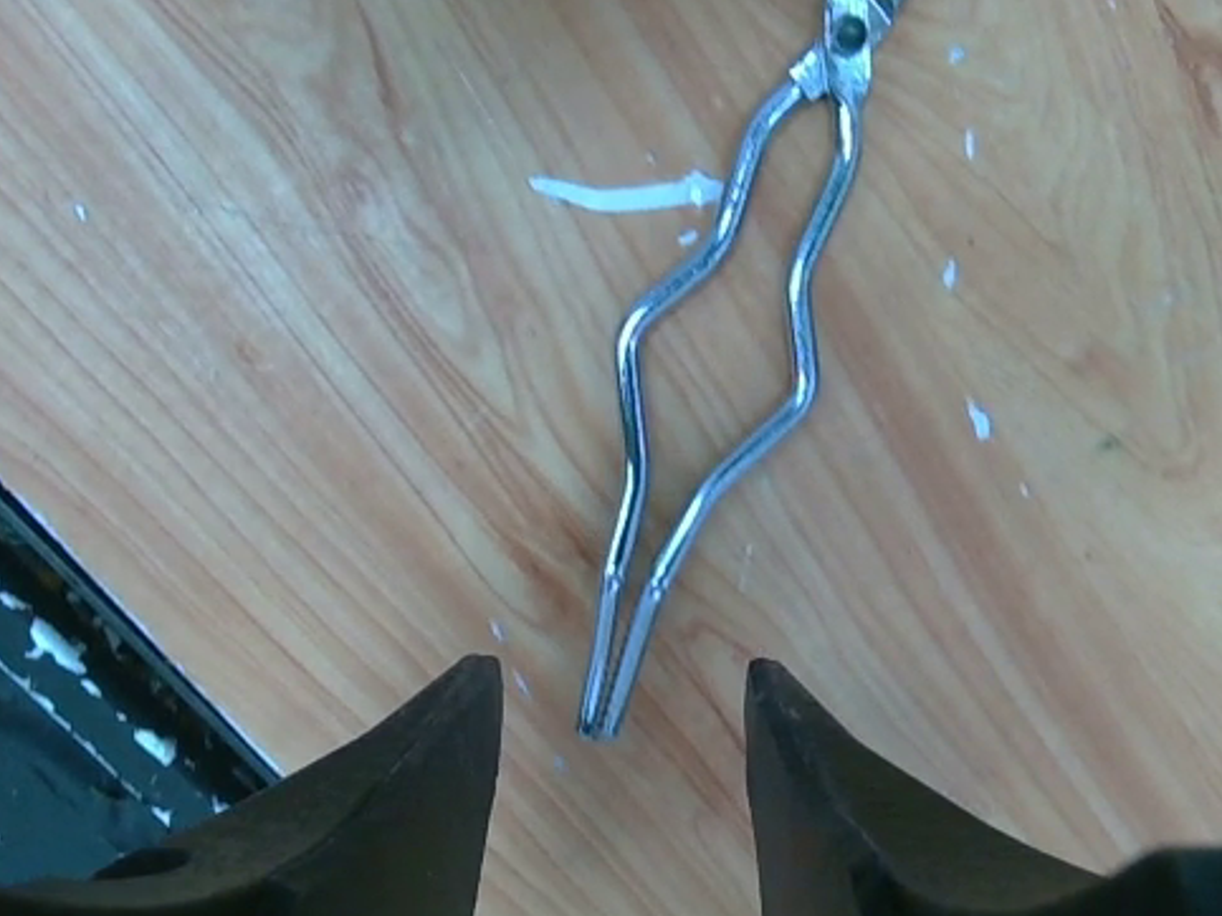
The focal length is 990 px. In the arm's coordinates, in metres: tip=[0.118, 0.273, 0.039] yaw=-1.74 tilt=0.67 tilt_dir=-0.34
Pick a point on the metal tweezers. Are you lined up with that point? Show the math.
Metal tweezers: at (858, 18)
Going straight down, the gripper lands at: (606, 638)
Error right in the picture ≈ 0.040 m
Error up in the picture ≈ 0.102 m
Picture right, in the arm's axes = (cos(yaw), sin(yaw)) = (cos(-1.74), sin(-1.74)) = (-0.168, -0.986)
Picture up, in the arm's axes = (-sin(yaw), cos(yaw)) = (0.986, -0.168)
Move = error right × picture right + error up × picture up = 0.040 × (-0.168, -0.986) + 0.102 × (0.986, -0.168) = (0.094, -0.057) m
New position = tip + move = (0.118, 0.273) + (0.094, -0.057) = (0.212, 0.216) m
Distance to move = √(0.094² + (-0.057)²) = 0.110 m
Lined up (within 0.02 m)? 0.110 ≥ 0.02, so no
